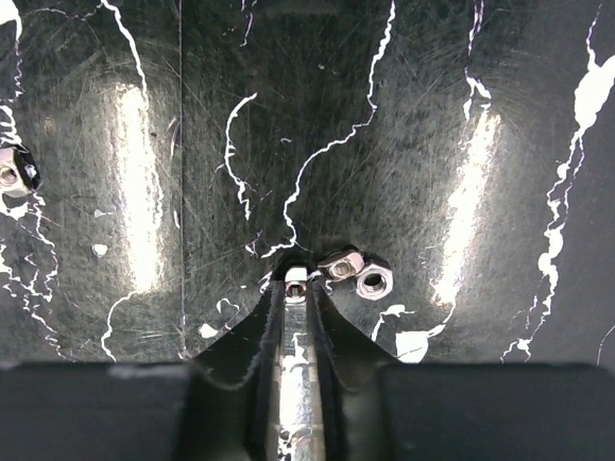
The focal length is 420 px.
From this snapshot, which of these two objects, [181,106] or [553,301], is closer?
[181,106]

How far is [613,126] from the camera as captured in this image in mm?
134

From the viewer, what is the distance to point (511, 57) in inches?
4.89

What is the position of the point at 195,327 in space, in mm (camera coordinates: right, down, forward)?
(-42, 37, 157)

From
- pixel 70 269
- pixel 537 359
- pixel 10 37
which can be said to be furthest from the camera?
pixel 537 359

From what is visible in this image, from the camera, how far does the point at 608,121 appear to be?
133 millimetres

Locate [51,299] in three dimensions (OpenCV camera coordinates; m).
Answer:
(-0.094, 0.025, 0.149)

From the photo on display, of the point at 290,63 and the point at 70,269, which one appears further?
the point at 70,269

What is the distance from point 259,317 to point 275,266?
0.133 feet

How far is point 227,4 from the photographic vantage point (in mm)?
115

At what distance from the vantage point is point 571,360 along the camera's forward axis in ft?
0.56

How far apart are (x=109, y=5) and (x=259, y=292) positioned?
100 mm

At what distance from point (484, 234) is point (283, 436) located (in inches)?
4.75

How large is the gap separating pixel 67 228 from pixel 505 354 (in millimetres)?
172

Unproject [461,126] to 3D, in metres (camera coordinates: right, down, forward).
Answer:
(0.048, -0.032, 0.132)

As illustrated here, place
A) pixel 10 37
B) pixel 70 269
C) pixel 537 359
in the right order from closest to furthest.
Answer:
pixel 10 37 < pixel 70 269 < pixel 537 359

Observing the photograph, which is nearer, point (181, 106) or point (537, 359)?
point (181, 106)

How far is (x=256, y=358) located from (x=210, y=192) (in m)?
0.07

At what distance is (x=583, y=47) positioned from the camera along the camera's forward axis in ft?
0.41

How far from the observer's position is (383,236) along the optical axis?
14.5 centimetres

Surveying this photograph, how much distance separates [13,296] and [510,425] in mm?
169

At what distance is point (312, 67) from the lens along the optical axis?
0.402ft

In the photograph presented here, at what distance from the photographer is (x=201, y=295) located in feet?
0.50
